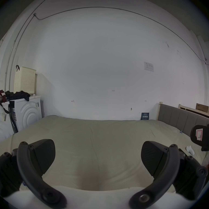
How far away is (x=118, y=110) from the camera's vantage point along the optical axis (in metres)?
1.257

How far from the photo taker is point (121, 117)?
4.190ft

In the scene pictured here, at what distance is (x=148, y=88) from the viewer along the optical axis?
124.2cm

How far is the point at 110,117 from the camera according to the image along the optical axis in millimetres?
1262

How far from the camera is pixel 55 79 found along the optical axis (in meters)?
1.103

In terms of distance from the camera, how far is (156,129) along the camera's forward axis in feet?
2.766

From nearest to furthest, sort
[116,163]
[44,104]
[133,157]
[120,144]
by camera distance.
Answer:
[116,163]
[133,157]
[120,144]
[44,104]

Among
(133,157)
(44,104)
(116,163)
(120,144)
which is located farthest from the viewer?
(44,104)

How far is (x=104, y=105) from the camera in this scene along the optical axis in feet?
4.032

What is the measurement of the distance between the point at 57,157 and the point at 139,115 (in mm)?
1333

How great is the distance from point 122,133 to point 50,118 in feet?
3.341

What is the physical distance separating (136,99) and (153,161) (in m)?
1.308

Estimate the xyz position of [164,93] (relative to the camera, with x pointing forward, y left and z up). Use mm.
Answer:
(1282, -1242, 230)

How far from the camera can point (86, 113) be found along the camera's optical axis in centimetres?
122.3

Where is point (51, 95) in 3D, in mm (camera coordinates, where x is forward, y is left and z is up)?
(1138, 920, 166)

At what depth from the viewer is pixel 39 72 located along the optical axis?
40.95 inches

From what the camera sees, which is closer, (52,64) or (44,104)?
(52,64)

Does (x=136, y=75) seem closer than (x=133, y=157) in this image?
No

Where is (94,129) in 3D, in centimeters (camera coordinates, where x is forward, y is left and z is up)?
(86.4, 11.1, -28.5)

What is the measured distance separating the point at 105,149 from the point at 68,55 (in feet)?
4.711

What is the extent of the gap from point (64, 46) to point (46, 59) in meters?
0.424

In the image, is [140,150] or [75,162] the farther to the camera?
[140,150]

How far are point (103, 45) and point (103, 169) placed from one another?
5.130 feet
